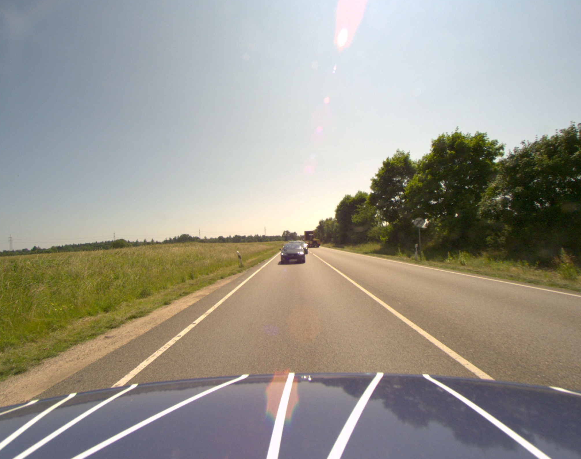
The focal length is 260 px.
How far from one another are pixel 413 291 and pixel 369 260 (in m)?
11.0

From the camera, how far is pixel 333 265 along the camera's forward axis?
15.7 meters

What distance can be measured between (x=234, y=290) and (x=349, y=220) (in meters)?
42.1

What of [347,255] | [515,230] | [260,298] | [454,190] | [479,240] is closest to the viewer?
[260,298]

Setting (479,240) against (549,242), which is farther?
(479,240)

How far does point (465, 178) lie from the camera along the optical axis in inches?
788

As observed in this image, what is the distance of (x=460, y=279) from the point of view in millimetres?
9555

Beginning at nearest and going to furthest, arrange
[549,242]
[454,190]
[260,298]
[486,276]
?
[260,298] < [486,276] < [549,242] < [454,190]

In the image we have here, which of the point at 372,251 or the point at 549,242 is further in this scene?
the point at 372,251

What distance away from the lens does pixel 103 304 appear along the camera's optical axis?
7.58 meters

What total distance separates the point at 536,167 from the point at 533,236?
11.4 ft

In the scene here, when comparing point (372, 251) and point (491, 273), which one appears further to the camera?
point (372, 251)

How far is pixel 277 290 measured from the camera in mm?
8822

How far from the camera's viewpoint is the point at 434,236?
24.1 meters

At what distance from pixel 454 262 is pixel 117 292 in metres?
16.1

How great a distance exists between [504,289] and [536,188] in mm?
8726

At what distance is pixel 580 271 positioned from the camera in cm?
1000

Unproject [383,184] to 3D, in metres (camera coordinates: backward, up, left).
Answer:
(-29.27, 4.95, -10.40)

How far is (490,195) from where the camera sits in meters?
15.8

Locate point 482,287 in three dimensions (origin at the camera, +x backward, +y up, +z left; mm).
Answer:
(-8054, -1835, -6023)

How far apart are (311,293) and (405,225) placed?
24.9 meters

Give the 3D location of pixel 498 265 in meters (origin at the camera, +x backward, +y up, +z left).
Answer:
(-12.63, -1.77, -10.19)

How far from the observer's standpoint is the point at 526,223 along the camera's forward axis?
45.3 ft
